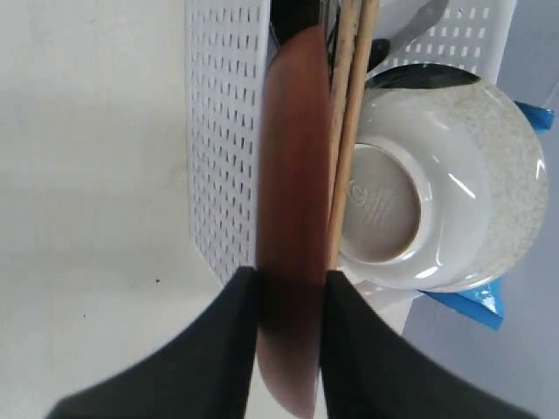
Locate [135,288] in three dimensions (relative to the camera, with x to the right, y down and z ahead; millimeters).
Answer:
(-85, 57, 258)

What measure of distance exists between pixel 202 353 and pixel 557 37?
26.58 inches

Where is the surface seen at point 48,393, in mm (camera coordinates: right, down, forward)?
(-132, 115, 250)

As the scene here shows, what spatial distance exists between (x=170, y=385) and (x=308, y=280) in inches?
1.69

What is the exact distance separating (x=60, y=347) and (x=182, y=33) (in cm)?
18.5

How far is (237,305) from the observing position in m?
0.09

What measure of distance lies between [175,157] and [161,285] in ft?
0.27

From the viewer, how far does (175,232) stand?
259 mm

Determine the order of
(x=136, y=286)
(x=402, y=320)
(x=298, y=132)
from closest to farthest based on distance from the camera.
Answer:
(x=298, y=132), (x=136, y=286), (x=402, y=320)

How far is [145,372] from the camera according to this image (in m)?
0.07

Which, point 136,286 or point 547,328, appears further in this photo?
point 547,328

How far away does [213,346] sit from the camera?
0.08 metres

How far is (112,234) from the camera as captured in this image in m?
0.24

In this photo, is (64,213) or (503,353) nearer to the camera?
(64,213)

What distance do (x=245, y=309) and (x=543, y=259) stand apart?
2.032 ft

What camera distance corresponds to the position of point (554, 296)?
0.58 m

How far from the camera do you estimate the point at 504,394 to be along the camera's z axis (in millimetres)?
615

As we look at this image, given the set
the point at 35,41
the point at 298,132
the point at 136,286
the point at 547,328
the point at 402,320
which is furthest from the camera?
the point at 547,328

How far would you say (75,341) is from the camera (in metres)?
0.25

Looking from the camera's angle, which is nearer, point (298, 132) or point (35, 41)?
point (298, 132)

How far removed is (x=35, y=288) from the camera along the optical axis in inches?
8.85

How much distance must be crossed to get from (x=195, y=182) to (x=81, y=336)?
0.365 feet

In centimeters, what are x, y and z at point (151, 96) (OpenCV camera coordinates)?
(-6.6, -5.0, 22.3)
